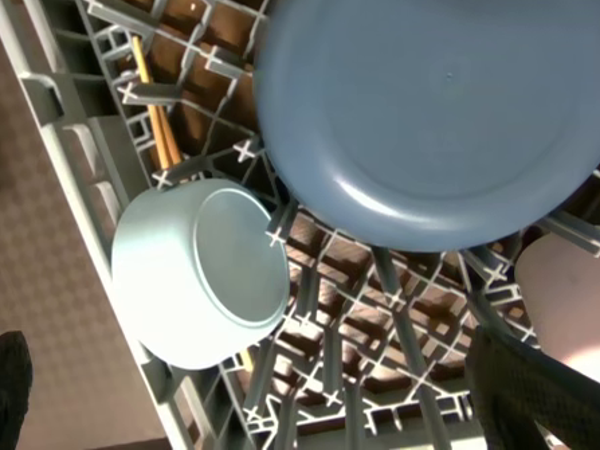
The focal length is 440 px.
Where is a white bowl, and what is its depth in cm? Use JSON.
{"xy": [200, 269], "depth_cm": 22.2}
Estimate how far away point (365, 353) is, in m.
0.34
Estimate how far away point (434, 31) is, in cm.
20.4
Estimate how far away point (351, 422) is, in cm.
32.4
